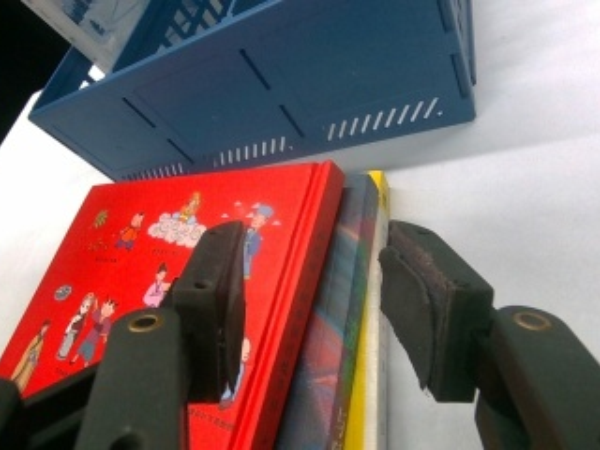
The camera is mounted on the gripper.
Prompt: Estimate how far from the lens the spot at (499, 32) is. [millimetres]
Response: 215 millimeters

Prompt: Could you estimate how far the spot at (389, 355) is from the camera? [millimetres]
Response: 158 millimeters

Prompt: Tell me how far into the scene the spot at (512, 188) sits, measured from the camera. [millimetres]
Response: 170 millimeters

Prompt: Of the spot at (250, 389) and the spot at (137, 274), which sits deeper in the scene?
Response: The spot at (137, 274)

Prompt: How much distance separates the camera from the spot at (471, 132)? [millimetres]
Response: 193 millimeters

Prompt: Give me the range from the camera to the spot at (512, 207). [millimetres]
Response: 166 millimeters

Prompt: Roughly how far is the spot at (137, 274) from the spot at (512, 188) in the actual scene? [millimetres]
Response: 165 millimeters

